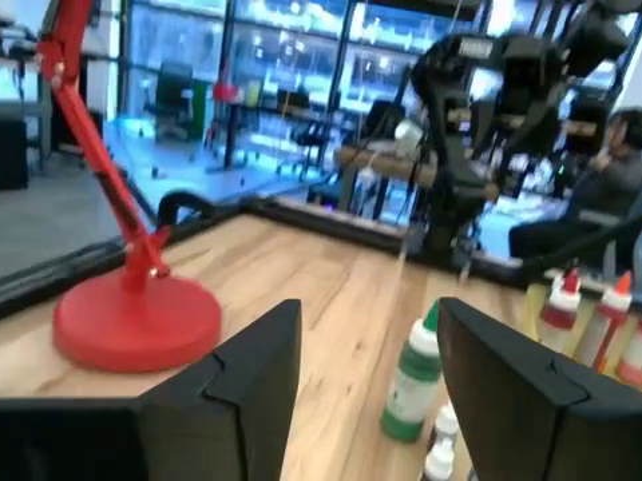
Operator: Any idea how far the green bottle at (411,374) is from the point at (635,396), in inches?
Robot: My estimate is 10.9 in.
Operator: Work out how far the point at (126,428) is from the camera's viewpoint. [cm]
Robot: The camera is 3.5 cm from the point at (126,428).
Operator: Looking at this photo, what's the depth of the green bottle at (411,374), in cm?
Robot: The depth is 32.3 cm.
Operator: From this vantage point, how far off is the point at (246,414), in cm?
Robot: 6.3 cm or so.
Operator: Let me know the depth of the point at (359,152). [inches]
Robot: 81.5 in.
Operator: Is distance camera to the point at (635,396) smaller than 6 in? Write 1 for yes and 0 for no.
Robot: 1
